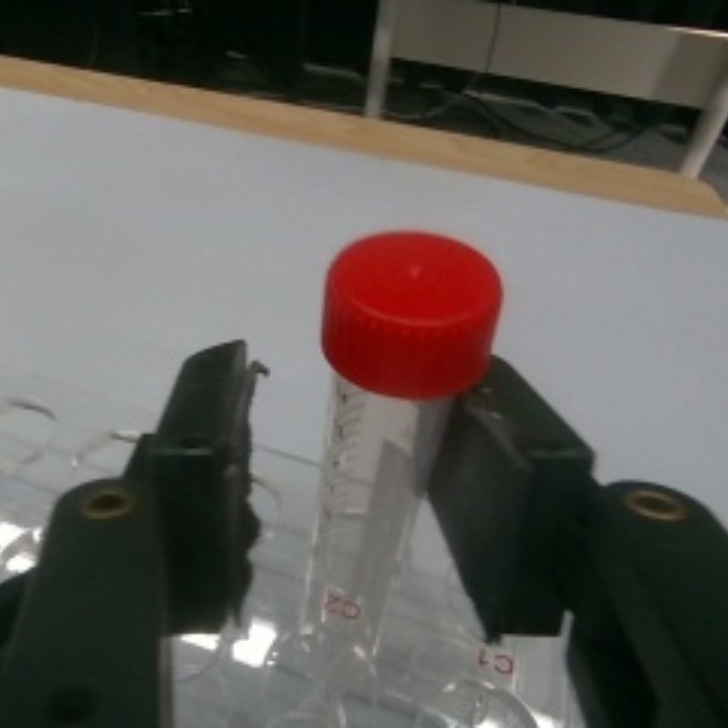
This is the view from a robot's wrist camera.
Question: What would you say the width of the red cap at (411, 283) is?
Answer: About 0.017 m.

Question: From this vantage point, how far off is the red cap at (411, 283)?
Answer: The camera is 0.065 m from the red cap at (411, 283).

